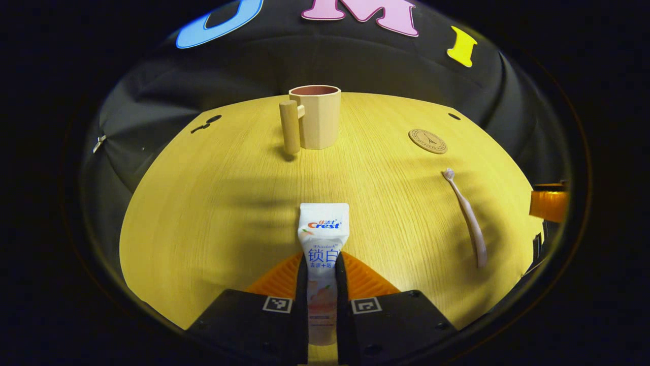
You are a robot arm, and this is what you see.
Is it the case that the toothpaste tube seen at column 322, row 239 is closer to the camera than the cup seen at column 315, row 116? Yes
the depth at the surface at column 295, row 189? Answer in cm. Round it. Around 20 centimetres.
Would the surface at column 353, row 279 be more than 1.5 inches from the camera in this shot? Yes
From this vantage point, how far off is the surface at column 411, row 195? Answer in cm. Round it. I'd say 20 centimetres.
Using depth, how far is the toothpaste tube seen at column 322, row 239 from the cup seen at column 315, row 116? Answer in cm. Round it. Roughly 18 centimetres in a straight line.
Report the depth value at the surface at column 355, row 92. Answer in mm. Approximately 457 millimetres.
